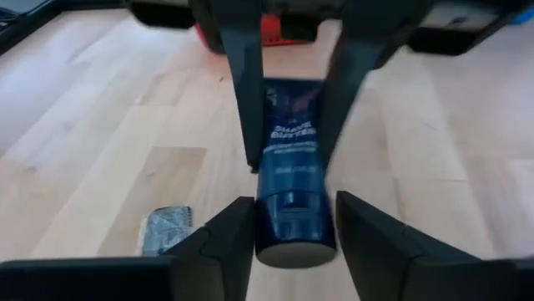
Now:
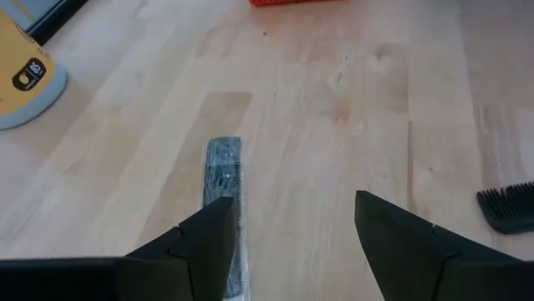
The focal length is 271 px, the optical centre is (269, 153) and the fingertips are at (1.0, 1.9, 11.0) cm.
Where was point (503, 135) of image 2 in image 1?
[502, 190]
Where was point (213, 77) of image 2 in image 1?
[159, 129]
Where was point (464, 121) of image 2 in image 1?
[454, 177]
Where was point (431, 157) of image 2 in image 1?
[429, 221]
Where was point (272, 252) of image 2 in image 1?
out of view
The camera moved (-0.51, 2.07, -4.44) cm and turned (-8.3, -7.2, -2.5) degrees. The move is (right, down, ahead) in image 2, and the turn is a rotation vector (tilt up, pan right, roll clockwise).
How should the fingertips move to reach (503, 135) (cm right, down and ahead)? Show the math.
Match in image 1: (502, 190)
Lens distortion: small
With the camera's turn undone = (502, 190) rotated by (8.3, 7.2, 2.5) degrees = (564, 165)
Disparity in x = 564 - 503 = 61 px
Pixels from centre = 564 - 269 = 295 px
Depth = (focal length * move right - pixels from centre * move ahead) / disparity = (271 * (-0.51) - 295 * (-4.44)) / 61 = (-138.21 - (-1309.8)) / 61 = 1171.59 / 61 = 19.2 cm
Right of the camera: about 16.8 cm
Down from the camera: about -1.3 cm
Offset = (right, down, depth) - fingertips = (16.8, -1.3, 19.2) - (1.0, 1.9, 11.0) = (15.8, -3.2, 8.2) cm
Is that point where the fingertips would close? no
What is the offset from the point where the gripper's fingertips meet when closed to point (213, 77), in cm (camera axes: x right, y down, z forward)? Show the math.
Match in image 1: (159, 129)
Lens distortion: small
With the camera's turn undone = (159, 129) rotated by (8.3, 7.2, 2.5) degrees = (197, 86)
Disparity in x = 197 - 213 = -16 px
Pixels from centre = 197 - 269 = -72 px
Depth = (focal length * move right - pixels from centre * move ahead) / disparity = (271 * (-0.51) - (-72) * (-4.44)) / (-16) = (-138.21 - 319.68) / (-16) = -457.89 / (-16) = 28.6 cm
Right of the camera = (x - centre x) * depth / focal length = (213 - 269) * 28.6 / 271 = -5.9 cm
Down from the camera = (y - centre y) * depth / focal length = (77 - 153) * 28.6 / 271 = -8.0 cm
Offset = (right, down, depth) - fingertips = (-5.9, -8.0, 28.6) - (1.0, 1.9, 11.0) = (-6.9, -9.9, 17.6) cm
Is that point where the fingertips would close? no
